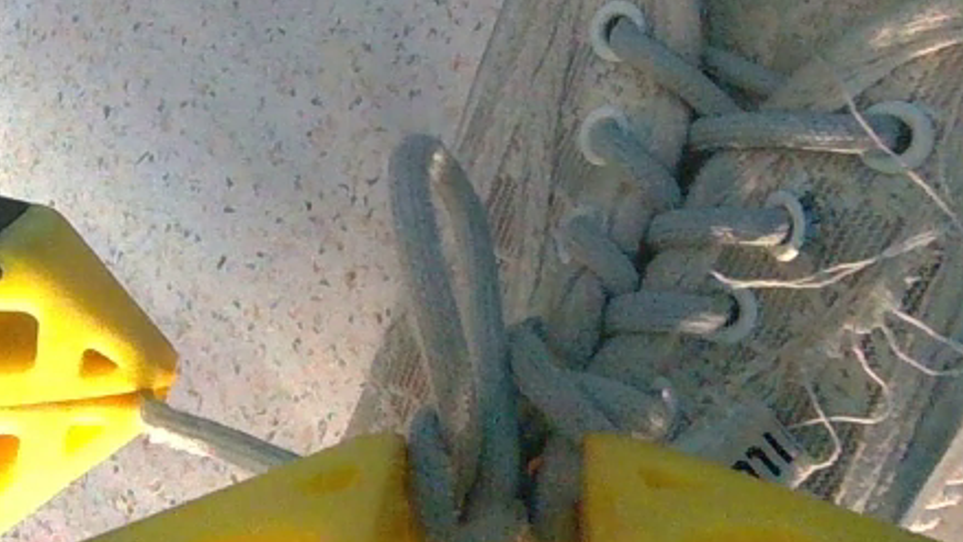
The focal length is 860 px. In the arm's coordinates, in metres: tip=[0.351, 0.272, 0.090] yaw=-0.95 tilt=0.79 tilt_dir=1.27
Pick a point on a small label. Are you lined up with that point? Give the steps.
Small label: at (749, 439)
Where the gripper would land if it went straight down: (494, 477)
Offset right in the image ≈ 0.019 m
Offset up in the image ≈ 0.001 m
Image right, in the arm's axes = (cos(yaw), sin(yaw)) = (cos(-0.95), sin(-0.95)) = (0.582, -0.813)
Image up, in the arm's axes = (-sin(yaw), cos(yaw)) = (0.813, 0.582)
Move = offset right × image right + offset up × image up = 0.019 × (0.582, -0.813) + 0.001 × (0.813, 0.582) = (0.012, -0.015) m
Target = tip + move = (0.351, 0.272) + (0.012, -0.015) = (0.363, 0.257) m
Length of the move = √(0.012² + (-0.015)²) = 0.019 m
Lined up (within 0.02 m)? 0.019 < 0.02, so yes
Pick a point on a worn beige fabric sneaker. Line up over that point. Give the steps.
Worn beige fabric sneaker: at (821, 126)
Where the gripper would land if it went straight down: (494, 477)
Offset right in the image ≈ 0.031 m
Offset up in the image ≈ 0.040 m
Image right, in the arm's axes = (cos(yaw), sin(yaw)) = (cos(-0.95), sin(-0.95)) = (0.582, -0.813)
Image up, in the arm's axes = (-sin(yaw), cos(yaw)) = (0.813, 0.582)
Move = offset right × image right + offset up × image up = 0.031 × (0.582, -0.813) + 0.040 × (0.813, 0.582) = (0.051, -0.002) m
Target = tip + move = (0.351, 0.272) + (0.051, -0.002) = (0.402, 0.270) m
Length of the move = √(0.051² + (-0.002)²) = 0.051 m
Already lined up (within 0.02 m)? 0.051 ≥ 0.02, so no
